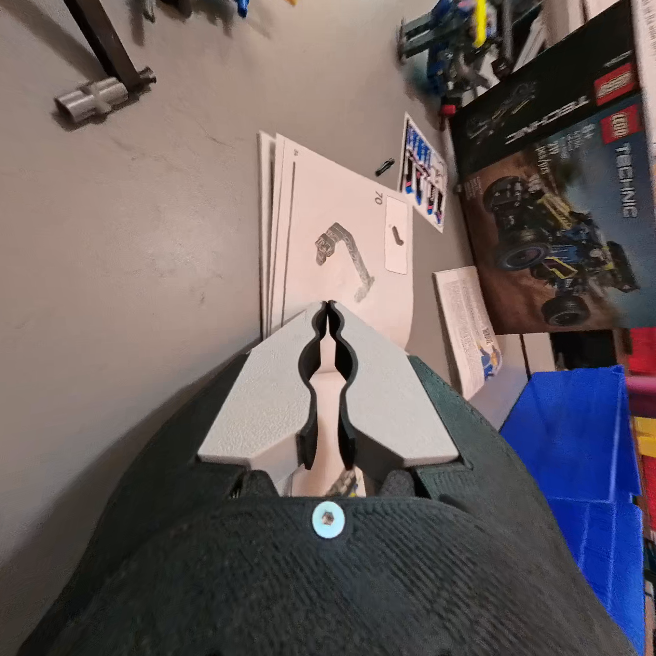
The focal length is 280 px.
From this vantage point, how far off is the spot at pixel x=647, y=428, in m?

1.325 m

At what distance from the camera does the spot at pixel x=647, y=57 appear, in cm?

27.0 cm

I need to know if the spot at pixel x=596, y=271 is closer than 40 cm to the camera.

Yep

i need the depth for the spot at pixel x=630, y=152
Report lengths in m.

0.221 m

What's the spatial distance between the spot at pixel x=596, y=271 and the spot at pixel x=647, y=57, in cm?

22.1 cm

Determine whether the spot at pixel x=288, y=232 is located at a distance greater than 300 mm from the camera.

Nope

